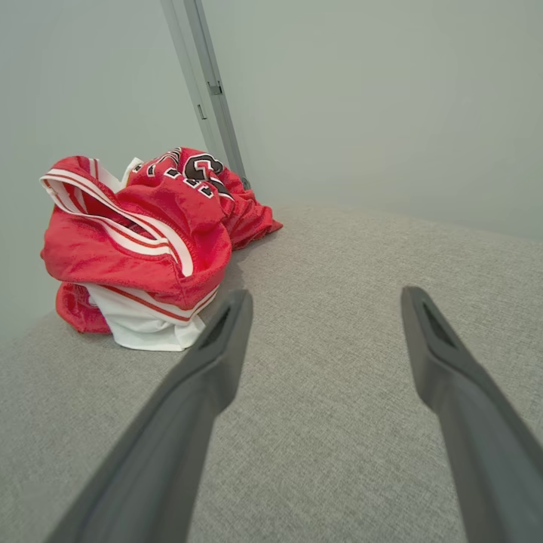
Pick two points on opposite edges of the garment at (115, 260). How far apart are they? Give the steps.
Actual span ≈ 21.8 cm
Edge pixels: (69, 323), (199, 151)
Apparent span = √((199 - 69)² + (323 - 151)²) = 216 px
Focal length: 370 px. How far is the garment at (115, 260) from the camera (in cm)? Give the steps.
Distance = focal length · actual span / apparent span = 370 · 21.8 / 216 = 37.3 cm
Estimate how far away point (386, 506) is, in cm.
17.4
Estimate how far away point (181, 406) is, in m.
0.070
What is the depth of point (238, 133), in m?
1.047
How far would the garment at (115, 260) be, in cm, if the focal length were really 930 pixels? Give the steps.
Distance = focal length · actual span / apparent span = 930 · 21.8 / 216 = 93.9 cm
